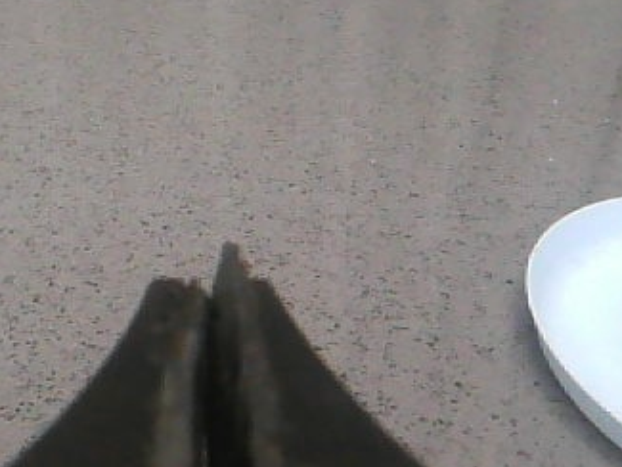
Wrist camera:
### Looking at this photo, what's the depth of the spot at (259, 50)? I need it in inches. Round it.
I'd estimate 24 inches.

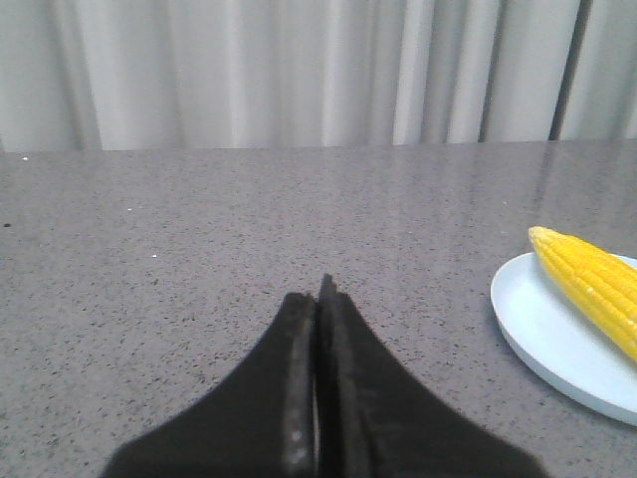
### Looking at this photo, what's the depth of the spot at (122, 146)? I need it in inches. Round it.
I'd estimate 27 inches.

